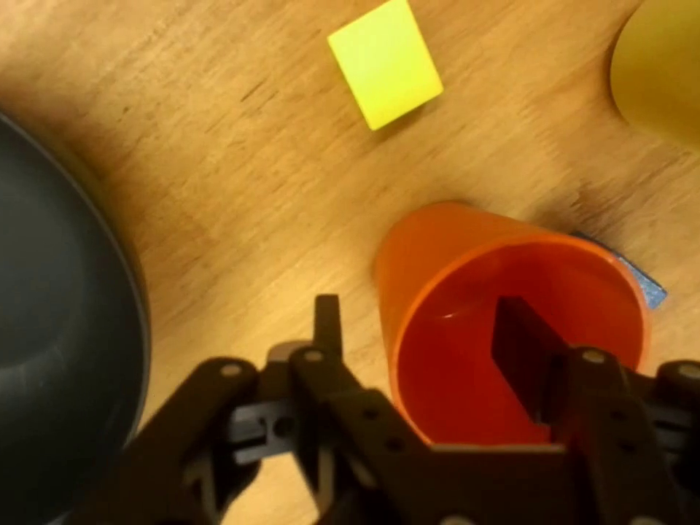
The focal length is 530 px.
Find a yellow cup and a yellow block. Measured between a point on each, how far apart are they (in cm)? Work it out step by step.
Yellow cup: pixel (689, 81), depth ≈ 16.2 cm
Yellow block: pixel (388, 65), depth ≈ 17.6 cm
Offset in the image plane ≈ 9.0 cm
Depth offset = 17.6 - 16.2 = 1.4 cm
Total distance = √(offset in the image plane² + depth offset²) = √(9.0² + 1.4²) = 9.1 cm
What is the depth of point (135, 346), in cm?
18.1
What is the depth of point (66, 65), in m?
0.195
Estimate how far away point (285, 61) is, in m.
0.201
